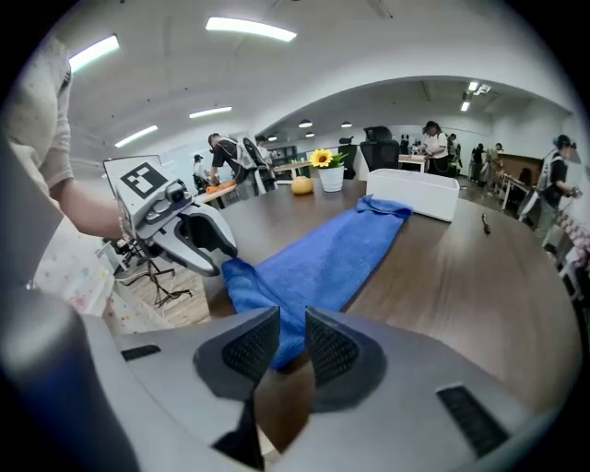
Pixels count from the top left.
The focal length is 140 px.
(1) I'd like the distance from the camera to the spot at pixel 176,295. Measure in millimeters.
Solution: 1224
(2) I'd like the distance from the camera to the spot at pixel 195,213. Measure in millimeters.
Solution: 184
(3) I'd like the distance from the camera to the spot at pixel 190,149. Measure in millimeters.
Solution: 3262
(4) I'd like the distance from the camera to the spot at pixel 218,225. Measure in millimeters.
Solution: 193
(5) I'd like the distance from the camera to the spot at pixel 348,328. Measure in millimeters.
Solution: 66
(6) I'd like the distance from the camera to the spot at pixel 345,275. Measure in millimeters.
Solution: 189
